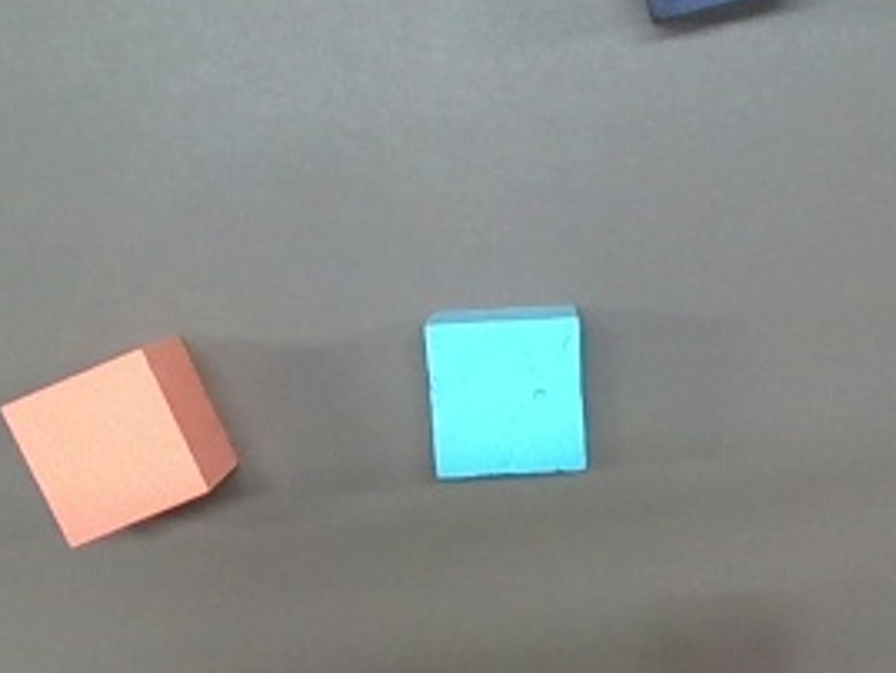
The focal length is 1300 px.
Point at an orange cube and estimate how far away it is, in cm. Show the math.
Location: (124, 444)
Edge pixels: (38, 479), (212, 404)
Size in the image = √((212 - 38)² + (479 - 404)²) = 189 px
Actual size ≈ 7.5 cm
Distance = focal length · actual size / size in the image = 1300 · 7.5 / 189 = 51.6 cm
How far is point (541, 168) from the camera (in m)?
0.531
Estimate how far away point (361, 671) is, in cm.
58.0
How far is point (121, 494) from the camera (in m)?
0.494
